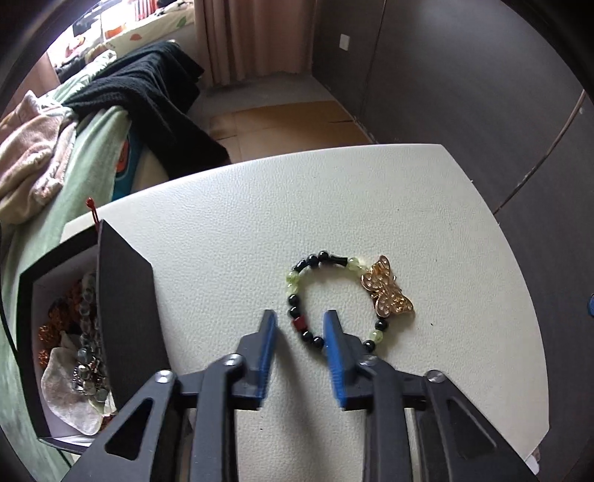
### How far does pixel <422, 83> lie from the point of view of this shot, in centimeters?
47.0 cm

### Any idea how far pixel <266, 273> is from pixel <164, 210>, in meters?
0.098 m

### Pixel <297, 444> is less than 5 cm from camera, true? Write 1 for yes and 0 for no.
0

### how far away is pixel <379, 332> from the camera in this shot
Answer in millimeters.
121 mm

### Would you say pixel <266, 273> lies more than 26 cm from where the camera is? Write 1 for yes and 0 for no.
0

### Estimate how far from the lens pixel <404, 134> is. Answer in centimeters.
65.5 cm

